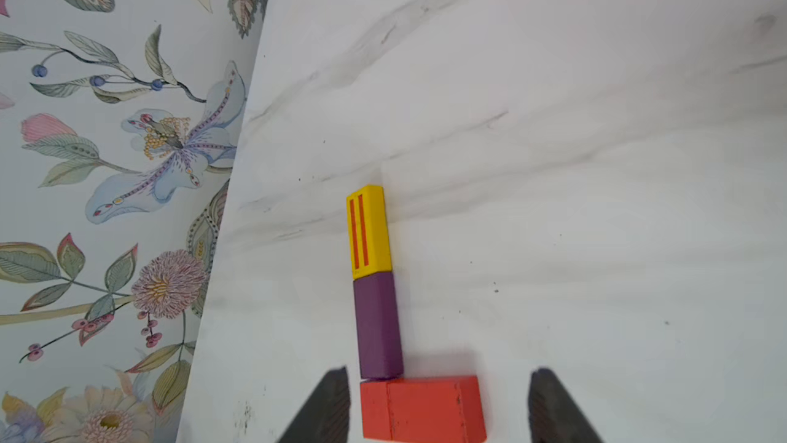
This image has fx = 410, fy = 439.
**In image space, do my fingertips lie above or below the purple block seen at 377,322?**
Below

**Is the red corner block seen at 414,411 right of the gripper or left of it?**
Left

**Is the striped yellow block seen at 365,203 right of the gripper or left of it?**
Left

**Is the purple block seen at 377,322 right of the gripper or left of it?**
Left

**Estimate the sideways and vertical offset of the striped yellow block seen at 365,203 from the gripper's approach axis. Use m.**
Left 0.052 meters; down 0.067 meters

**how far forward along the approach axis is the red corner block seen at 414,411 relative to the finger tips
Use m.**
About 0.088 meters

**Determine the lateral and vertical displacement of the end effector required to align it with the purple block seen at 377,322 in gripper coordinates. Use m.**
Left 0.039 meters; down 0.117 meters

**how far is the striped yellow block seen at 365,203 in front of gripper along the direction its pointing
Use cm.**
About 18.6 centimeters

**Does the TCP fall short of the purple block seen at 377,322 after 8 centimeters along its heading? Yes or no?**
Yes

